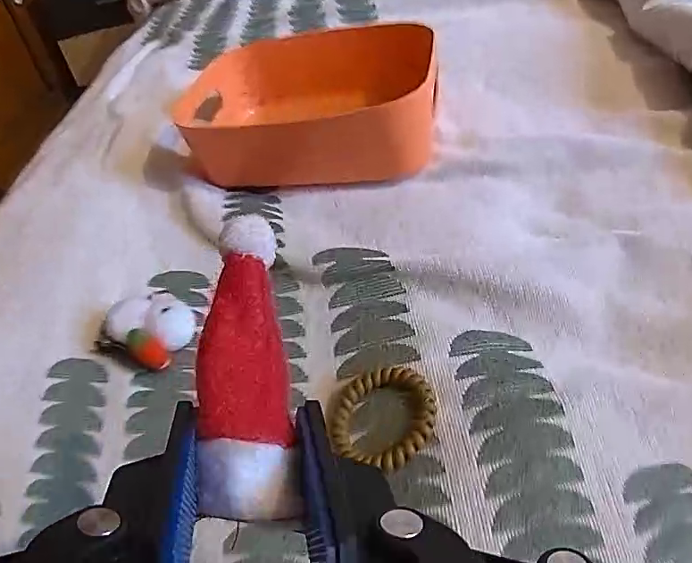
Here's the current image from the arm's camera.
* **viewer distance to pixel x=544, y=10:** 22.5 in.
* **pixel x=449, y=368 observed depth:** 11.0 in.
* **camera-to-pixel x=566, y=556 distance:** 2.9 in.
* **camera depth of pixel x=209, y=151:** 15.5 in.
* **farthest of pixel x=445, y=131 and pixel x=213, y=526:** Pixel x=445, y=131.
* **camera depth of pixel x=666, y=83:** 17.2 in.
